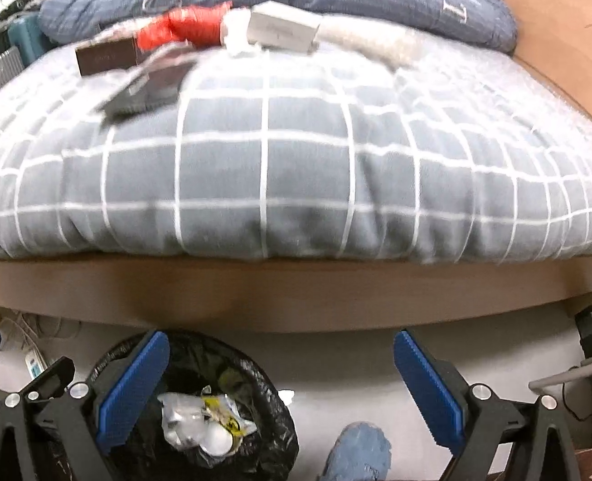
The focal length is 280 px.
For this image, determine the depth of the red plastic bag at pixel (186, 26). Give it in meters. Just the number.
0.223
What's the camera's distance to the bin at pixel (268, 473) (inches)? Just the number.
9.0
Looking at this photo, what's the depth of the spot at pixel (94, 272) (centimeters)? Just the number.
20.9
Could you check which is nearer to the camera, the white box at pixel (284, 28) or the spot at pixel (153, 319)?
white box at pixel (284, 28)
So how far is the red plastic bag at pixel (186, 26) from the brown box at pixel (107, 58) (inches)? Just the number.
4.2
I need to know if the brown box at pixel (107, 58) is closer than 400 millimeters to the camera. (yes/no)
Yes
